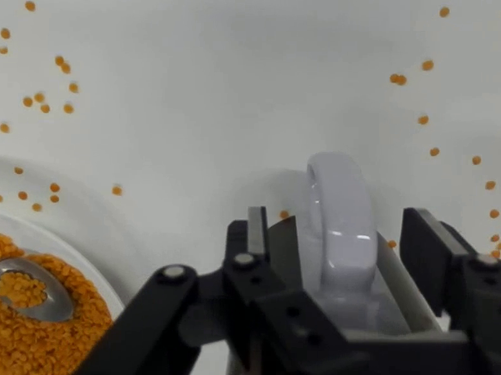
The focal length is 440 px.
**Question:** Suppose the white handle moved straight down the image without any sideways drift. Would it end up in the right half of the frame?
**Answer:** Yes

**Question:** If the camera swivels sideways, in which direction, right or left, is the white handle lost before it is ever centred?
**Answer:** Left

